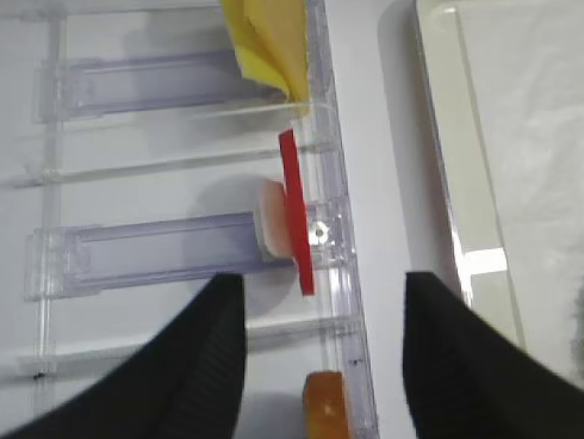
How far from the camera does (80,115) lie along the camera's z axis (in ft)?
1.223

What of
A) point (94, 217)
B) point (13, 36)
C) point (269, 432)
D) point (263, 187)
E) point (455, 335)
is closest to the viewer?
point (455, 335)

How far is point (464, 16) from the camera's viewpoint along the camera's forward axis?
1.210ft

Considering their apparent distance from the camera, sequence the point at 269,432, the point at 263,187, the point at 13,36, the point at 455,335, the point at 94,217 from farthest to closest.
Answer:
the point at 13,36 > the point at 94,217 > the point at 269,432 > the point at 263,187 > the point at 455,335

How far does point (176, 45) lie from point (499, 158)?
21.7cm

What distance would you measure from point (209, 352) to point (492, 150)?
0.295m

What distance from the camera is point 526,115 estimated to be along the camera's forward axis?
1.149 ft

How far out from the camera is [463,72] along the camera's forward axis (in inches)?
14.17

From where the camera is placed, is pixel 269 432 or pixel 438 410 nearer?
pixel 438 410

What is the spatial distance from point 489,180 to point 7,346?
0.953 ft

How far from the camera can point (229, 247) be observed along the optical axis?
34.6cm

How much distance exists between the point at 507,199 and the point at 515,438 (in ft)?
0.972

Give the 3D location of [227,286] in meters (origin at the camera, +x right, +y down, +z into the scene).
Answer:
(-0.012, 0.012, 0.110)

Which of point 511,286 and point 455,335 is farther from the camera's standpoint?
point 511,286

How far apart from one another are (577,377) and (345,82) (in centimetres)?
21.4

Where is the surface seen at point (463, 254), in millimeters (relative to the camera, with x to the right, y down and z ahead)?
(96, 20, 327)

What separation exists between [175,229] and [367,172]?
0.119 meters

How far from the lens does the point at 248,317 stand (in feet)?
1.103

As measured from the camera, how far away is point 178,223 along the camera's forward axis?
0.352 metres

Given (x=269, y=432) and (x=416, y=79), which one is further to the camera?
(x=416, y=79)

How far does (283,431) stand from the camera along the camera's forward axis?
12.63 inches

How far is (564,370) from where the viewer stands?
1.031 feet

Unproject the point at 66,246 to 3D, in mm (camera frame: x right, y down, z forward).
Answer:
(-132, 15, 354)
